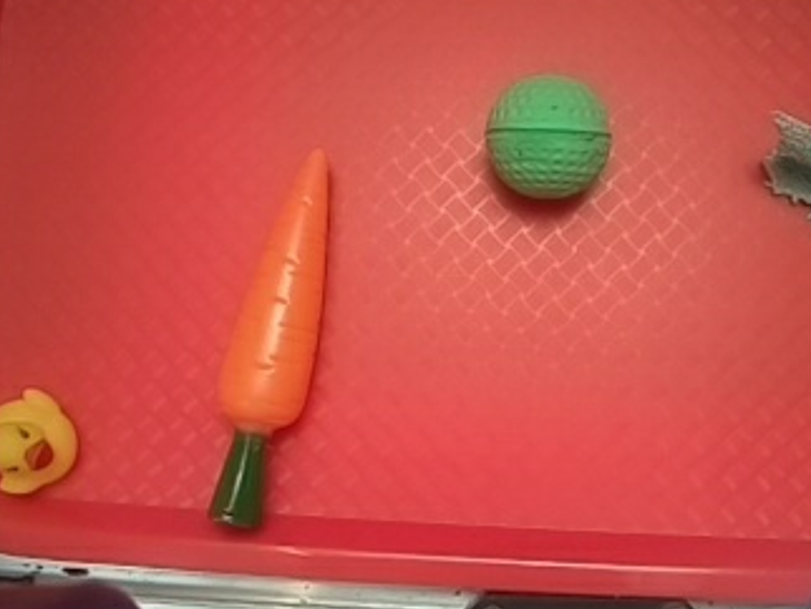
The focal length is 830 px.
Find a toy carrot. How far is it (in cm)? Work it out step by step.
Position in the image: (275, 328)
Edge pixels: (228, 528), (322, 154)
Apparent span = sqrt((322 - 228)**2 + (528 - 154)**2) = 386 px
True span ~ 13.3 cm
Distance from the camera = focal length * true span / apparent span = 830 * 13.3 / 386 = 28.6 cm
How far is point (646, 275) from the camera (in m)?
0.30
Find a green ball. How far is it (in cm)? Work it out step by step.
Position in the image: (547, 137)
Edge pixels: (549, 76), (549, 200)
Apparent span = 200 - 76 = 124 px
True span ~ 4.2 cm
Distance from the camera = focal length * true span / apparent span = 830 * 4.2 / 124 = 28.1 cm
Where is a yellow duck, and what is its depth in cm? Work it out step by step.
Position in the image: (23, 441)
Edge pixels: (8, 400), (49, 483)
Apparent span = sqrt((49 - 8)**2 + (483 - 400)**2) = 93 px
True span ~ 3.3 cm
Distance from the camera = focal length * true span / apparent span = 830 * 3.3 / 93 = 29.5 cm
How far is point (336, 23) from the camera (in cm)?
30.9
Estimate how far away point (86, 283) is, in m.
0.30
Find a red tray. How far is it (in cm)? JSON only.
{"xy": [447, 539], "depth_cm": 28.4}
